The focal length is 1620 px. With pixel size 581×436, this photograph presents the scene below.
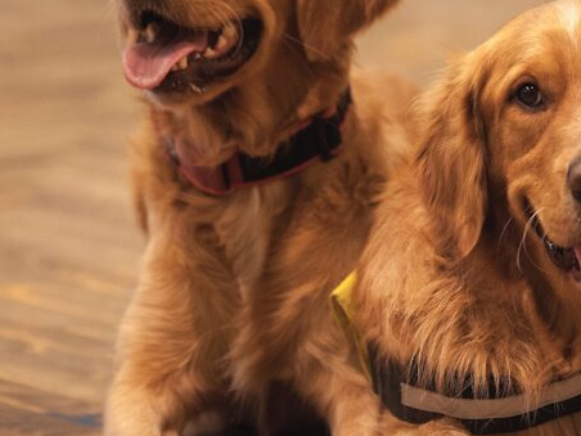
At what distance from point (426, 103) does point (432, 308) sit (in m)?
0.37

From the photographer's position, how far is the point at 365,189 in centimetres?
318

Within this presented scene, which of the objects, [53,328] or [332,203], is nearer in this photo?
[332,203]

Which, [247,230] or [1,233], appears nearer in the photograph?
[247,230]

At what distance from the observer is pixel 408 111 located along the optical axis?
3294mm

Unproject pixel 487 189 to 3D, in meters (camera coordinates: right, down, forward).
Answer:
(0.34, -0.05, 2.74)

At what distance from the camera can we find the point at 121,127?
566cm

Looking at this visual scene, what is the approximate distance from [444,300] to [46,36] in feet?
14.9

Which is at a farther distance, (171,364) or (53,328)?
(53,328)

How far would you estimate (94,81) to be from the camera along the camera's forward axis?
6.30 metres

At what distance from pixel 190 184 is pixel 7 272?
1302mm

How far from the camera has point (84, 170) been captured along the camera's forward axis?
5220 mm

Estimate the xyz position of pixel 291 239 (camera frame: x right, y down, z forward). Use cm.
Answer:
(0, 4, 312)

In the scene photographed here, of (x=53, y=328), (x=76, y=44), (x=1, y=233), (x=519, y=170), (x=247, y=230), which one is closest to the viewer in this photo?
(x=519, y=170)

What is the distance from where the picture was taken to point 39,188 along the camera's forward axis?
16.6ft

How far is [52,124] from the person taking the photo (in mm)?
5756

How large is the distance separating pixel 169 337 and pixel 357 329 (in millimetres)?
413

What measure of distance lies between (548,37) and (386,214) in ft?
1.75

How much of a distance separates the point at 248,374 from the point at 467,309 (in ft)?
1.80

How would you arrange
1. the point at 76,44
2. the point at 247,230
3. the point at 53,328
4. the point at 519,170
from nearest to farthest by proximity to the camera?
the point at 519,170 → the point at 247,230 → the point at 53,328 → the point at 76,44

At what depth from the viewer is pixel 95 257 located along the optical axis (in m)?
4.41

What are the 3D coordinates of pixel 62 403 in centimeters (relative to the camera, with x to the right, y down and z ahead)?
(-48, 39, 352)

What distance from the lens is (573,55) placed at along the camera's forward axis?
262cm
